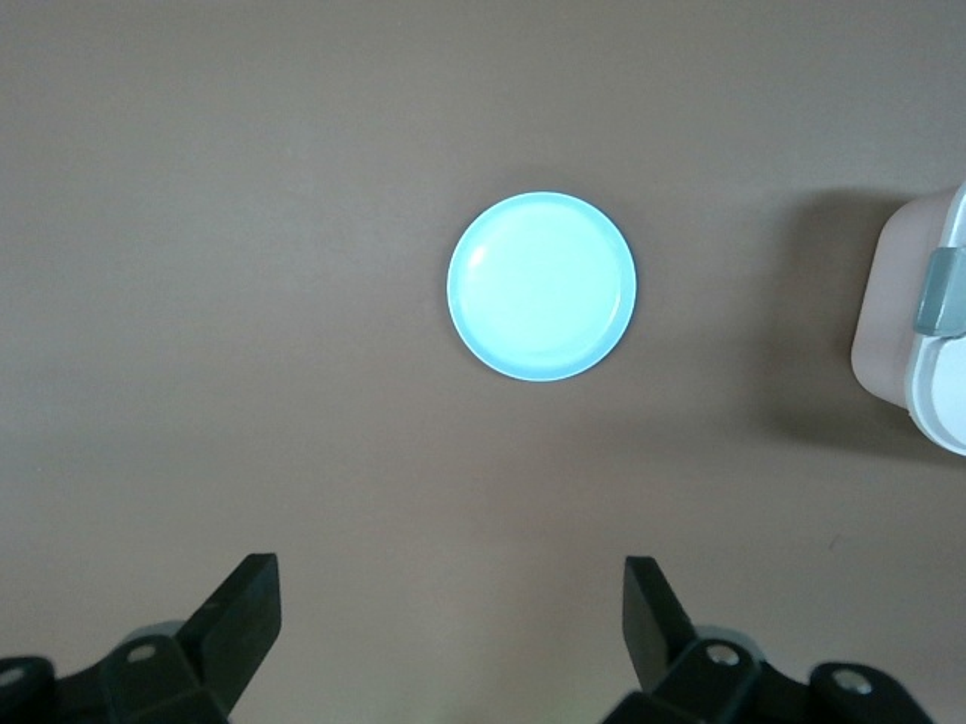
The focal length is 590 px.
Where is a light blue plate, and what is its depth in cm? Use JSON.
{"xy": [541, 285], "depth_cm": 59.0}
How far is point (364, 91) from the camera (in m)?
0.58
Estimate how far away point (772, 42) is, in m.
0.55
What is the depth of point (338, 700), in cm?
68.4
